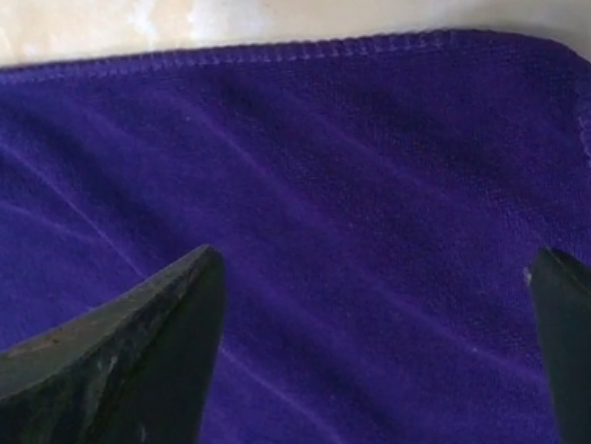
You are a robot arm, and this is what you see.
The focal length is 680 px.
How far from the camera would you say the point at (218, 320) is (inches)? 6.0 in
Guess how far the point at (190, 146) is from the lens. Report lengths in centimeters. 22.9 cm
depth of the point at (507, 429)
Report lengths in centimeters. 21.5 cm
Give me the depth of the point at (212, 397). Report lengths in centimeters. 26.8 cm
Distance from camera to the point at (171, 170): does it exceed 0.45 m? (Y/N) N
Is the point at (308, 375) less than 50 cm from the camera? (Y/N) Y
